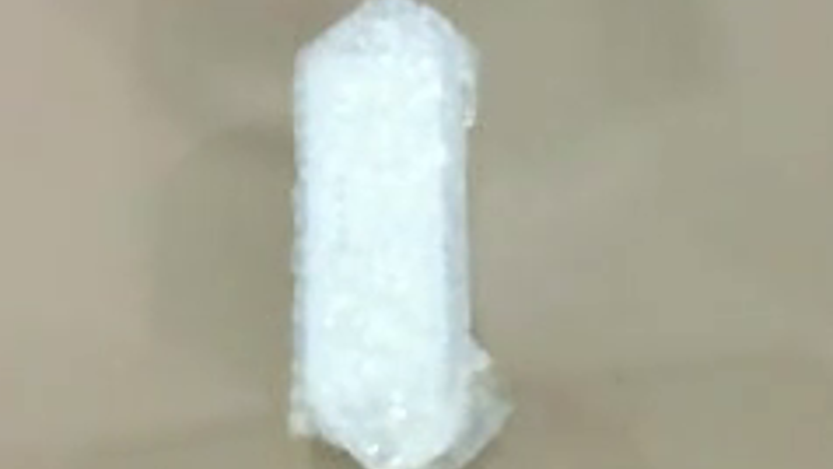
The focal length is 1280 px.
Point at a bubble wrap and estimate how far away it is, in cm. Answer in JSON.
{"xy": [390, 369], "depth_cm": 41.4}
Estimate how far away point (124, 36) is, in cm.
53.7
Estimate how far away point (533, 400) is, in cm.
49.7
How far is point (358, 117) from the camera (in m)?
0.44
